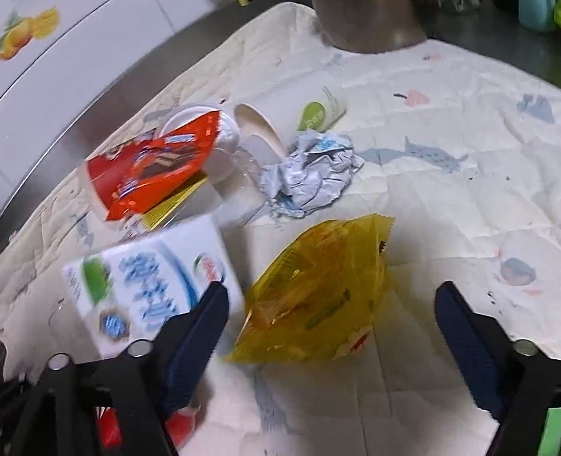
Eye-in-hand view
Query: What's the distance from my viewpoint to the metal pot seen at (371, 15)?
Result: approx. 0.298 m
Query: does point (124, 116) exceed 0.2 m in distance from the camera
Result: yes
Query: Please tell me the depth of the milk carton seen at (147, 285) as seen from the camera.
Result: approx. 0.173 m
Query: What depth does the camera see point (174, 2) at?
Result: approx. 0.358 m
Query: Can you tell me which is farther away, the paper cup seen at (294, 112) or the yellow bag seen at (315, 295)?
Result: the paper cup
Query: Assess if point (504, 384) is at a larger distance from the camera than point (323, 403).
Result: no
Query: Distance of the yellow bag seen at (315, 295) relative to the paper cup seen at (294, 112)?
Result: approx. 0.149 m
